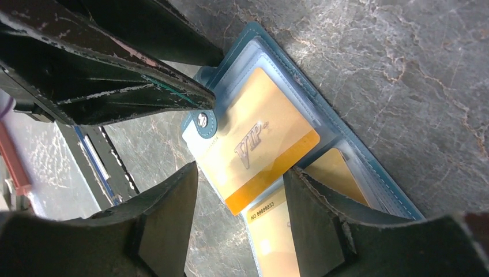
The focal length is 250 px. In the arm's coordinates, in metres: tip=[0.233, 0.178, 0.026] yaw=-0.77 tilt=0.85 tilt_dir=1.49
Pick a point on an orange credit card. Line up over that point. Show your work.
Orange credit card: at (265, 137)
Where the gripper would land: (245, 164)
Error right in the image: about 0.013 m
Error up in the image: about 0.020 m
Image right, in the arm's axes = (cos(yaw), sin(yaw)) = (cos(-0.77), sin(-0.77)) = (0.718, -0.696)
Image up, in the arm's axes = (-sin(yaw), cos(yaw)) = (0.696, 0.718)
Move = error right * image right + error up * image up = 0.013 * (0.718, -0.696) + 0.020 * (0.696, 0.718) = (0.023, 0.005) m
Goal = tip + move = (0.233, 0.178) + (0.023, 0.005) = (0.256, 0.183) m
Length of the move = sqrt(0.023^2 + 0.005^2) = 0.024 m
Lined up before moving (within 0.02 m)? 0.024 >= 0.02, so no
